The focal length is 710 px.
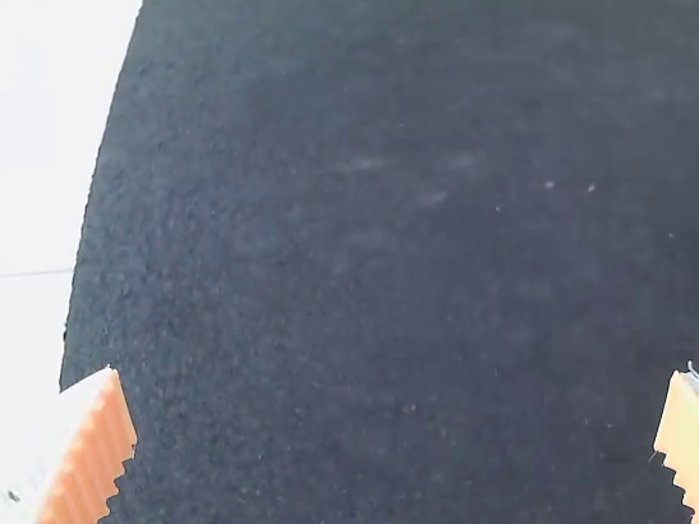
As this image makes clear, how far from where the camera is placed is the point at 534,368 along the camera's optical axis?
34.9 cm

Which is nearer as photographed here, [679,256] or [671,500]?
[671,500]

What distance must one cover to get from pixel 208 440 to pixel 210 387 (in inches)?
1.12

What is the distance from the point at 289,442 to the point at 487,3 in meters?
0.336

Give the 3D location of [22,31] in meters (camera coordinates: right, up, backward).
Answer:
(-0.306, 0.212, -0.543)

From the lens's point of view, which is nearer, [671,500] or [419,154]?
[671,500]

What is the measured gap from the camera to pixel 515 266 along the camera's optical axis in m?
0.377

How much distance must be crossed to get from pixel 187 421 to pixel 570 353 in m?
0.203

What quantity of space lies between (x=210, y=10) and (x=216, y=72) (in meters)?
0.071

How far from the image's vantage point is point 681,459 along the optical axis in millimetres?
112

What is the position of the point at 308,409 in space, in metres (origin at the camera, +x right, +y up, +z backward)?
(-0.021, -0.074, -0.350)

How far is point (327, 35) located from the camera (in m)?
0.472

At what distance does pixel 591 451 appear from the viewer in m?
0.326

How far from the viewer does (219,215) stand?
40.9cm

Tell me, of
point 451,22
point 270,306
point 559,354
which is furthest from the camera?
point 451,22

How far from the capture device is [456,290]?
0.373 meters

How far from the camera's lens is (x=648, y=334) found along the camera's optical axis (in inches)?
13.80

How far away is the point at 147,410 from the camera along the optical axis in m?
0.357

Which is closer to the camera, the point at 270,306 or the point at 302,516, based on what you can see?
the point at 302,516

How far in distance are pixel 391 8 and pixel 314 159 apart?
144 mm

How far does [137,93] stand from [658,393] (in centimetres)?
38.8

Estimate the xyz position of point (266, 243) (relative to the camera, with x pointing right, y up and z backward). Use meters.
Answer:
(-0.047, 0.010, -0.397)

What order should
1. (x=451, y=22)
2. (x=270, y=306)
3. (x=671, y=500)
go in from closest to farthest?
1. (x=671, y=500)
2. (x=270, y=306)
3. (x=451, y=22)
